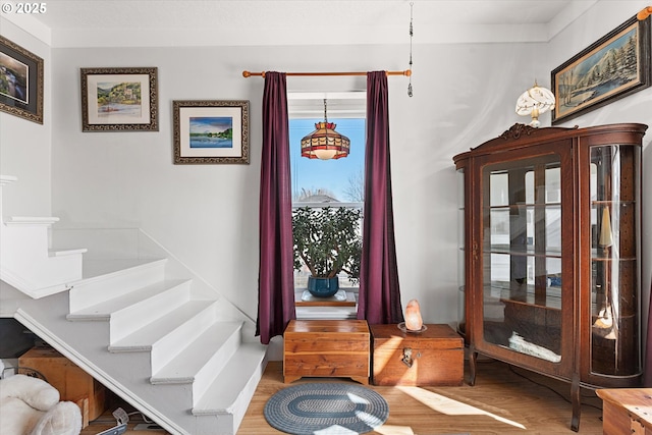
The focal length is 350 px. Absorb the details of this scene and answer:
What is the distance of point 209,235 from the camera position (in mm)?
2828

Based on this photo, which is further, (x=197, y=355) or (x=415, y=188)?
(x=415, y=188)

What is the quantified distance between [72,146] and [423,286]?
3064 mm

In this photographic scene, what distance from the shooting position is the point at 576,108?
2.38 m

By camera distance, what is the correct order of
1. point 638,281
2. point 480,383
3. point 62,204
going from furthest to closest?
point 62,204
point 480,383
point 638,281

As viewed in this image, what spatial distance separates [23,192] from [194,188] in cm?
120

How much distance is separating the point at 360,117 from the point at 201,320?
212cm

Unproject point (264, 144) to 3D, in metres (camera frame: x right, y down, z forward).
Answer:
(-0.47, -0.55, 2.63)

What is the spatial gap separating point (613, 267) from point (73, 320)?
2.85m

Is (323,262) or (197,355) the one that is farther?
(323,262)

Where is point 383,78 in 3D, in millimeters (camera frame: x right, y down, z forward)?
(436, -1050, 2639)

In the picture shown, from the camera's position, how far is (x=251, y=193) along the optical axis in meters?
2.81

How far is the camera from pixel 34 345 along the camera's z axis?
233cm

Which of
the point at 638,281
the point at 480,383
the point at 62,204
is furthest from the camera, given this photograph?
the point at 62,204

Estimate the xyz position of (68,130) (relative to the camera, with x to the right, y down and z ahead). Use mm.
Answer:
(-2093, -705, 2832)

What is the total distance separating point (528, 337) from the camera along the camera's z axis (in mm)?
2100

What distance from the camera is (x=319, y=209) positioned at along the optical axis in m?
3.13

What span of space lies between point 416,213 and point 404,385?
1263 millimetres

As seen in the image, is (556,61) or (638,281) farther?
(556,61)

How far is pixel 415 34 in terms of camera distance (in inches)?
109

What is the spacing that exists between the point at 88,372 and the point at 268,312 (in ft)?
3.73

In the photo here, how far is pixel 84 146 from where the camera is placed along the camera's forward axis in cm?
284

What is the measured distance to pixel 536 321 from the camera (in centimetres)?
208
